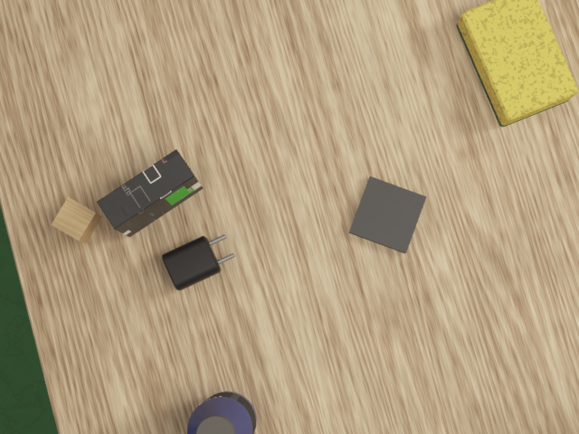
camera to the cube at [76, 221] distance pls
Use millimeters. 875 mm.
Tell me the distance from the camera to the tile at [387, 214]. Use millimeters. 892 mm.
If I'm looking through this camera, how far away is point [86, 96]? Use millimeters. 918 mm.
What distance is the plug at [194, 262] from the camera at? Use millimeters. 874 mm.
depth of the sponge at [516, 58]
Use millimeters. 882 mm.
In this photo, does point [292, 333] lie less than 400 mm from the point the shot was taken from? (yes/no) No.
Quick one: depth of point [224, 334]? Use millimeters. 891 mm.
